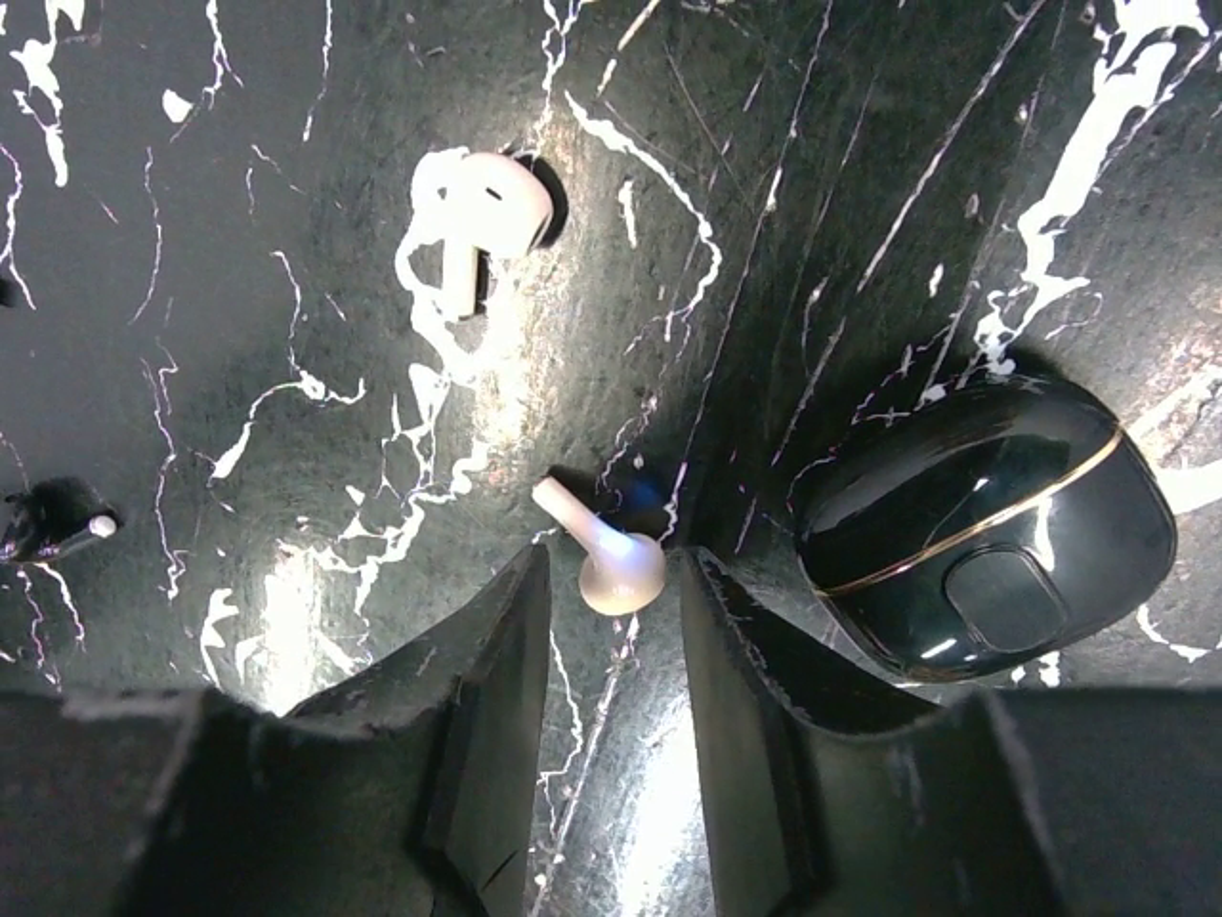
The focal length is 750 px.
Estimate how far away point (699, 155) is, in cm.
12.2
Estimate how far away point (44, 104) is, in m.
0.148
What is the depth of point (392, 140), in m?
0.134
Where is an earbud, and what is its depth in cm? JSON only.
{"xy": [499, 205], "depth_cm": 12.2}
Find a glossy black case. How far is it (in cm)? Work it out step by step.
Position in the image: (978, 535)
Edges: (831, 607), (1141, 454)
Span in the image = √((1141 - 831)² + (607 - 454)²) = 346 px
True span ≈ 5.1 cm
Depth = focal length · true span / span in the image = 750 · 5.1 / 346 = 11.1 cm
